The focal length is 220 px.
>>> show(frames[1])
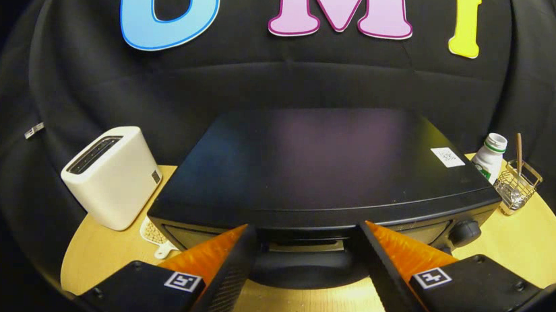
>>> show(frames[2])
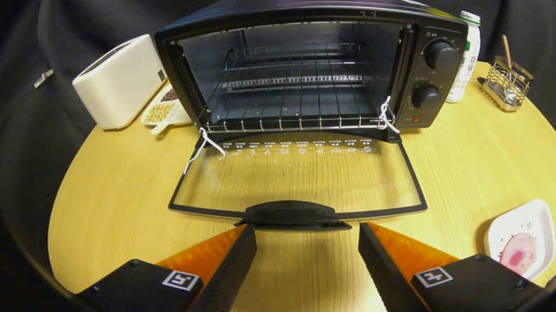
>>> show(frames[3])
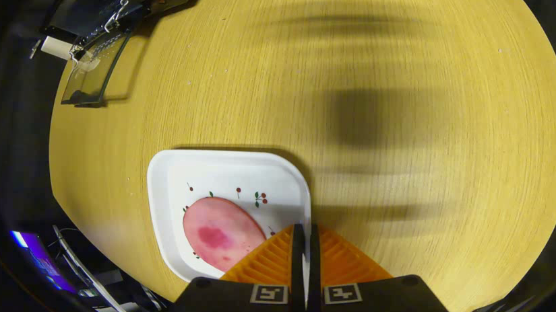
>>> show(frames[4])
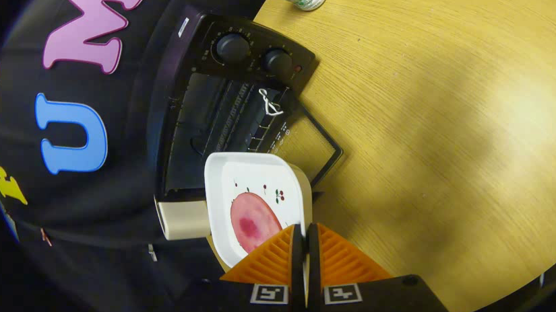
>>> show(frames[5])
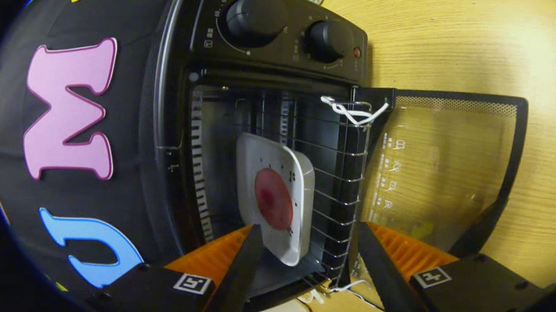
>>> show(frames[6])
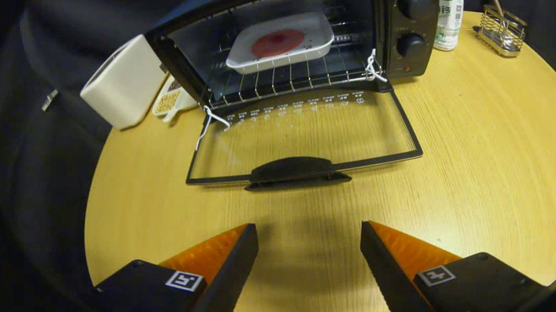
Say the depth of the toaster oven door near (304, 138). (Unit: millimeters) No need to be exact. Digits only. 282
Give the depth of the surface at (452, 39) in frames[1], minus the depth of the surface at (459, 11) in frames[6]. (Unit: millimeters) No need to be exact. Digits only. 202
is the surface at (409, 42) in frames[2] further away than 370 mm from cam nope
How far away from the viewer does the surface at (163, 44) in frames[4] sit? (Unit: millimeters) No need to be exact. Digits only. 492
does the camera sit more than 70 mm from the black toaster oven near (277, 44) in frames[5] yep
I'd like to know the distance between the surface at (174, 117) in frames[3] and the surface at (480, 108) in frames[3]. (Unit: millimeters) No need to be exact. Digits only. 265
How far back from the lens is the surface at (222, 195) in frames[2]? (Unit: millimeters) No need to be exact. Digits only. 273
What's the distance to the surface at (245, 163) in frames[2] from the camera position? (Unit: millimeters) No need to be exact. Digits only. 301
